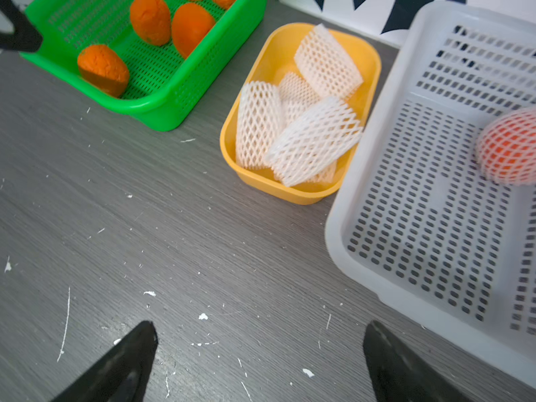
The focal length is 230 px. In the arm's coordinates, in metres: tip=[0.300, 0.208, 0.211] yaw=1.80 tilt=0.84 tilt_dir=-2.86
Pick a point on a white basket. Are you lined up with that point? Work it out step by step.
White basket: pixel (472, 253)
Where the gripper would land, going straight down: (273, 310)
Offset right in the picture ≈ 0.252 m
Offset up in the picture ≈ 0.063 m
Picture right, in the arm's axes = (cos(yaw), sin(yaw)) = (cos(1.80), sin(1.80)) = (-0.227, 0.974)
Picture up, in the arm's axes = (-sin(yaw), cos(yaw)) = (-0.974, -0.227)
Move = offset right · picture right + offset up · picture up = 0.252 · (-0.227, 0.974) + 0.063 · (-0.974, -0.227) = (-0.119, 0.231) m
Target = tip + move = (0.300, 0.208) + (-0.119, 0.231) = (0.181, 0.439) m
Length of the move = √((-0.119)² + 0.231²) = 0.260 m
Lined up (within 0.02 m)? 0.260 ≥ 0.02, so no
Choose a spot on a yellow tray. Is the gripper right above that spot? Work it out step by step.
Yellow tray: pixel (273, 63)
Where the gripper would land, going straight down: (273, 310)
Offset right in the picture ≈ 0.005 m
Offset up in the picture ≈ 0.334 m
Picture right, in the arm's axes = (cos(yaw), sin(yaw)) = (cos(1.80), sin(1.80)) = (-0.227, 0.974)
Picture up, in the arm's axes = (-sin(yaw), cos(yaw)) = (-0.974, -0.227)
Move = offset right · picture right + offset up · picture up = 0.005 · (-0.227, 0.974) + 0.334 · (-0.974, -0.227) = (-0.326, -0.071) m
Target = tip + move = (0.300, 0.208) + (-0.326, -0.071) = (-0.026, 0.137) m
Length of the move = √((-0.326)² + (-0.071)²) = 0.334 m
Lined up (within 0.02 m)? 0.334 ≥ 0.02, so no
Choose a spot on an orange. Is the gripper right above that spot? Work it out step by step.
Orange: pixel (104, 71)
Where the gripper would land, going straight down: (273, 310)
Offset right in the picture ≈ -0.246 m
Offset up in the picture ≈ 0.303 m
Picture right, in the arm's axes = (cos(yaw), sin(yaw)) = (cos(1.80), sin(1.80)) = (-0.227, 0.974)
Picture up, in the arm's axes = (-sin(yaw), cos(yaw)) = (-0.974, -0.227)
Move = offset right · picture right + offset up · picture up = -0.246 · (-0.227, 0.974) + 0.303 · (-0.974, -0.227) = (-0.239, -0.308) m
Target = tip + move = (0.300, 0.208) + (-0.239, -0.308) = (0.061, -0.100) m
Length of the move = √((-0.239)² + (-0.308)²) = 0.390 m
Lined up (within 0.02 m)? 0.390 ≥ 0.02, so no
